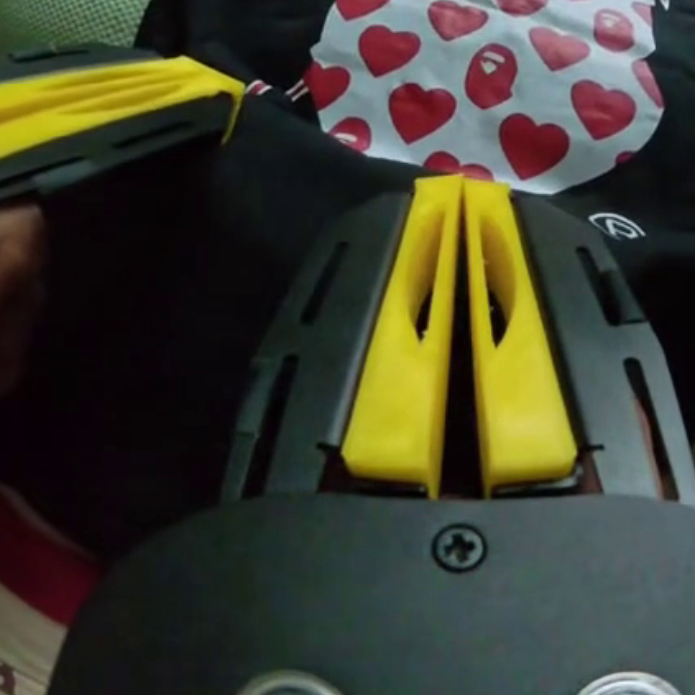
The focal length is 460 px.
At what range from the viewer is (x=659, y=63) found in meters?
0.19

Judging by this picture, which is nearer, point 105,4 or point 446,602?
point 446,602

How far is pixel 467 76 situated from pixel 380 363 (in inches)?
8.11

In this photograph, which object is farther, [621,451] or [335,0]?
[335,0]

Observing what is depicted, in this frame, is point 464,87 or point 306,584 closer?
point 306,584

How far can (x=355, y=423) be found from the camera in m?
0.07

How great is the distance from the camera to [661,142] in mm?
186

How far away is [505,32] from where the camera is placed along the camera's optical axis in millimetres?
207

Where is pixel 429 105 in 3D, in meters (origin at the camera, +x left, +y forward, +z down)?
(-0.040, 0.216, -0.127)

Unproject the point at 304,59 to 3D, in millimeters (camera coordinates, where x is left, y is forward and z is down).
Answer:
(34, 239, -165)

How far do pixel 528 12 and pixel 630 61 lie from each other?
7.1 cm

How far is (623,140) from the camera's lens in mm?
192

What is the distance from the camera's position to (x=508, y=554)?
2.05 inches

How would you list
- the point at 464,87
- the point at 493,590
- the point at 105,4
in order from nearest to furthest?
1. the point at 493,590
2. the point at 464,87
3. the point at 105,4

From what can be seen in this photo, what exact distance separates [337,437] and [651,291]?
0.609ft

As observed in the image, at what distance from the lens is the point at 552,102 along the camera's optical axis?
200 millimetres

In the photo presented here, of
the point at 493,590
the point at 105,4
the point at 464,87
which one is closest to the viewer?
the point at 493,590

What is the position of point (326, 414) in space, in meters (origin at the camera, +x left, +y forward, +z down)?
(0.004, 0.074, 0.011)

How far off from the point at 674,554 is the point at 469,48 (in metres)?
0.26

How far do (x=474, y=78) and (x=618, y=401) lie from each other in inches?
8.41

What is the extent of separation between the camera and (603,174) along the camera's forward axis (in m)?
0.20

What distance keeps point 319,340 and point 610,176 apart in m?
0.20

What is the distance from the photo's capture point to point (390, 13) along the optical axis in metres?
0.23
